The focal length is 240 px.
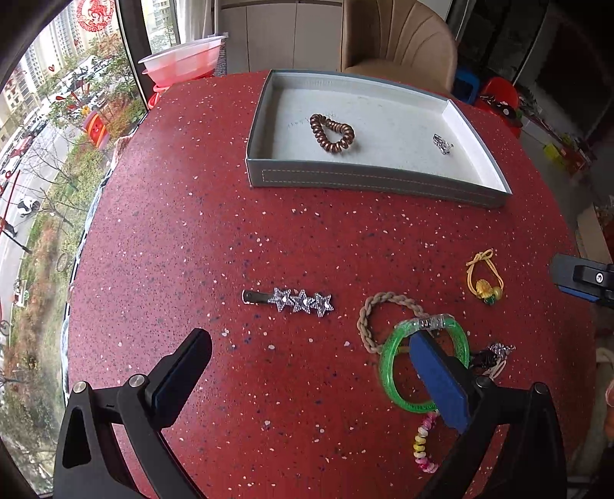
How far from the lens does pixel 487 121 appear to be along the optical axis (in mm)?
343

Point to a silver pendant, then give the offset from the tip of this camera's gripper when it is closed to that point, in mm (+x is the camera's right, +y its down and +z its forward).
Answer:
[442,143], offset (175, -191, 116)

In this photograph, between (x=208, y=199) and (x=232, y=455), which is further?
(x=208, y=199)

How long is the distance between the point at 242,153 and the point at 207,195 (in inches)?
2.44

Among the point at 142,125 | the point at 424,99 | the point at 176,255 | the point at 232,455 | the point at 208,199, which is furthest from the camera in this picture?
the point at 424,99

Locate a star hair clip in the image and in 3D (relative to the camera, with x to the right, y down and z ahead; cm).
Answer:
(292, 300), at (-1.2, 2.6, 15.8)

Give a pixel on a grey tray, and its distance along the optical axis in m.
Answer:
[368, 180], 0.194 m

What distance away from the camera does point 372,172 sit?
0.600 ft

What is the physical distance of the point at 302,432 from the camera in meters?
0.130

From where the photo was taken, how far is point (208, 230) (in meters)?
0.183

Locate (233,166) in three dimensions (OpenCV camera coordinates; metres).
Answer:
(-0.075, -0.095, 0.213)

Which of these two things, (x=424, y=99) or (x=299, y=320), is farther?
(x=424, y=99)

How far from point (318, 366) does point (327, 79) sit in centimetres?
35.5

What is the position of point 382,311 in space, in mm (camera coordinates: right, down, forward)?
(54, 37, 168)

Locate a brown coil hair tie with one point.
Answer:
(332,133)

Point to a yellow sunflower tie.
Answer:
(484, 276)

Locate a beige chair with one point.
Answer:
[395, 38]

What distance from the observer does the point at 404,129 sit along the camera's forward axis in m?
0.257

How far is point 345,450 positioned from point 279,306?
116 millimetres

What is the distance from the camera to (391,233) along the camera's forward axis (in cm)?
19.5

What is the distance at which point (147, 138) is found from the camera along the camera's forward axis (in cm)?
22.9

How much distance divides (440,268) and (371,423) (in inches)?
5.48

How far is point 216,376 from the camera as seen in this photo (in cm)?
14.0
